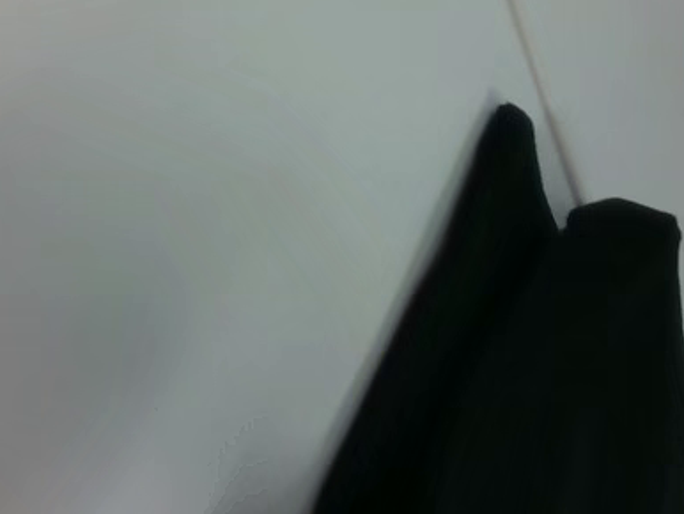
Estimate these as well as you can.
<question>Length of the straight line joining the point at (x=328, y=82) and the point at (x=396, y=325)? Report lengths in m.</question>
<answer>0.058 metres</answer>
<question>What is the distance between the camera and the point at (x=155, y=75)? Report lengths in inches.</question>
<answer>7.3 inches</answer>
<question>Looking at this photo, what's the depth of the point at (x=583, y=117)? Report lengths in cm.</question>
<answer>36.3 centimetres</answer>
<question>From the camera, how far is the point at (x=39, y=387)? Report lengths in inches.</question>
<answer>6.2 inches</answer>
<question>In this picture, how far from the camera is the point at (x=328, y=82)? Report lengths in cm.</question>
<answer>23.3 centimetres</answer>
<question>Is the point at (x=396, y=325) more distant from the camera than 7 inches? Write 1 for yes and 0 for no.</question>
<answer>1</answer>
